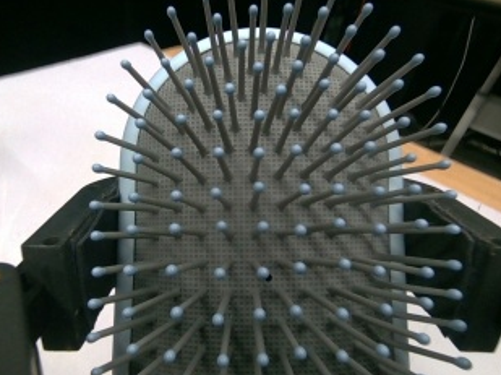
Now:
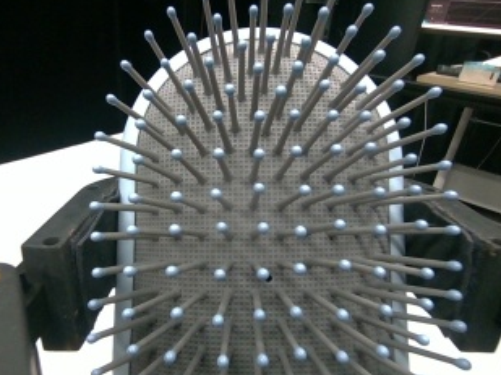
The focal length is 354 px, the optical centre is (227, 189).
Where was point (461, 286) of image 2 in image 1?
on the gripper
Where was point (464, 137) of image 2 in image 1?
out of view
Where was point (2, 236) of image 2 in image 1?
out of view
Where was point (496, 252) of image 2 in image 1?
on the gripper
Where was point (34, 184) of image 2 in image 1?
[32, 107]
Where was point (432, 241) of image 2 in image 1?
on the gripper
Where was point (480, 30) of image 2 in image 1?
out of view
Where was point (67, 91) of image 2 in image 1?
out of view
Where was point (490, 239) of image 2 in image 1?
on the gripper
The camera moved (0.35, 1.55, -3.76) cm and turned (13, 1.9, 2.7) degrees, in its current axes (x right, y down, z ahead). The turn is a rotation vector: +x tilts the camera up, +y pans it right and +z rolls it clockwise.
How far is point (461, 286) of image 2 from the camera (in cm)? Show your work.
In image 1: it moves with the camera, so can't triangulate
Depth ~ 7.1 cm
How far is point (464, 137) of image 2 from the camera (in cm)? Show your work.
In image 1: out of view, so can't triangulate
Depth ~ 144.3 cm
